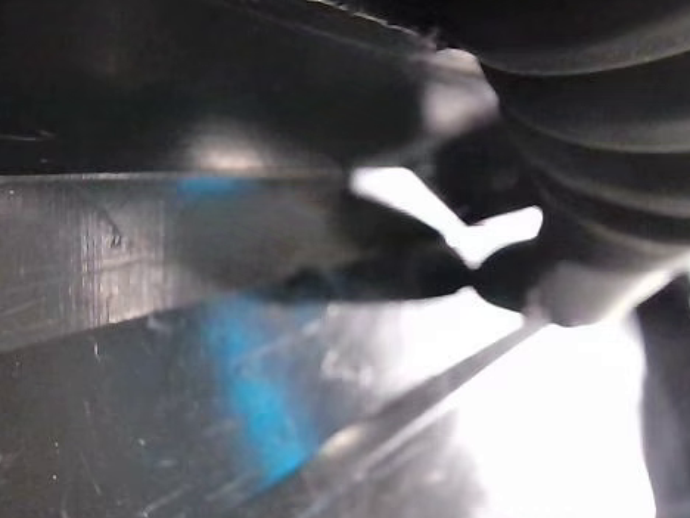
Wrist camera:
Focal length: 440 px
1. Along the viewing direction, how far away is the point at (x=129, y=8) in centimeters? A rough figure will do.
Roughly 6 cm
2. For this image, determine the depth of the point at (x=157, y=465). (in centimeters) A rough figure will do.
Roughly 7 cm
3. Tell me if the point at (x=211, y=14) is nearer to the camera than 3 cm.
Nope
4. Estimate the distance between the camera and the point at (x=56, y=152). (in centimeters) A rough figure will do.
Roughly 6 cm
